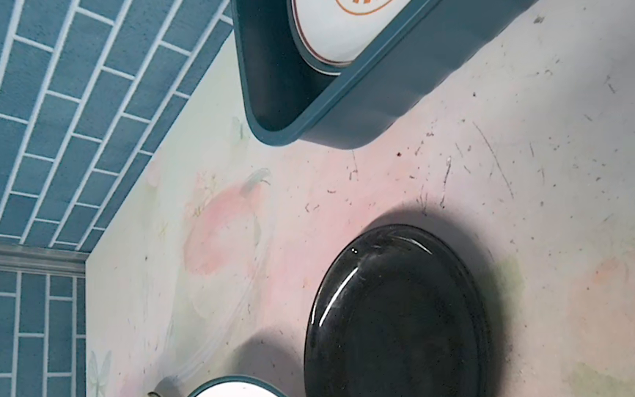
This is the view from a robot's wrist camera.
How much distance separates the camera from the teal plastic bin at 421,74? Round it. Write numbers in words. Answer: Eleven inches.
What's the camera's distance to the black plate at 399,364? Round it. Write numbers in words. Answer: Eleven inches.
How far into the scene is pixel 425,221, counting from the camera? Round it. Write numbers in words. Answer: Twelve inches.
At what distance from the camera does pixel 551,201 appear? Round it. Write numbers in words. Answer: Nine inches.
distance from the black plate at 399,364 to the teal plastic bin at 421,74? Round it. Write numbers in words. Answer: Six inches.
